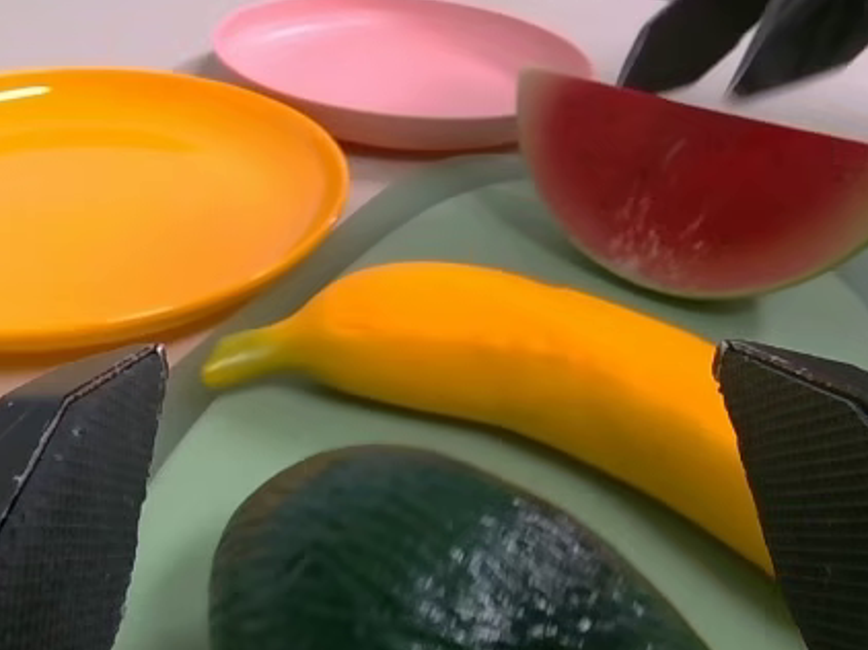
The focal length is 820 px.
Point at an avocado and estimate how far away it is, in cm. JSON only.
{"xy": [484, 634], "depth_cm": 10.3}
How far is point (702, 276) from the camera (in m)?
0.25
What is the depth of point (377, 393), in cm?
20.2
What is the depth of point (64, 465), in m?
0.07
